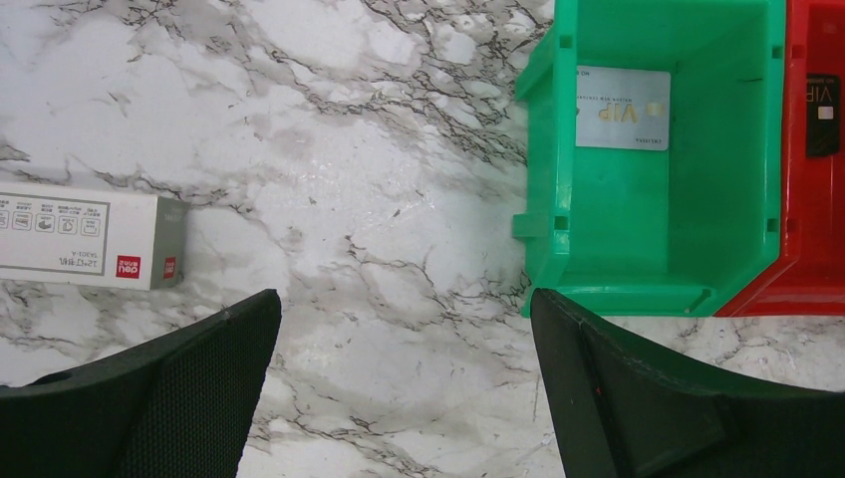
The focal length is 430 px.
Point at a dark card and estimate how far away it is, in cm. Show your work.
Pixel: (822, 84)
Opposite edges: (824, 75), (824, 155)
Size in pixels = 155 - 75 = 80 px
Real size: about 5.5 cm
Distance = focal length * real size / size in pixels = 430 * 5.5 / 80 = 29.6 cm
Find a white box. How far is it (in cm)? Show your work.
Pixel: (86, 238)
Opposite edges: (87, 284), (94, 191)
Size in pixels = sqrt((94 - 87)^2 + (284 - 191)^2) = 93 px
Real size: about 5.2 cm
Distance = focal length * real size / size in pixels = 430 * 5.2 / 93 = 24.0 cm
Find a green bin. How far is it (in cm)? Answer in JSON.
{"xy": [647, 228], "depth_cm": 29.4}
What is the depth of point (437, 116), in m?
0.28
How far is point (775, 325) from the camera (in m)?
0.30
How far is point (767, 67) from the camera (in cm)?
22.0
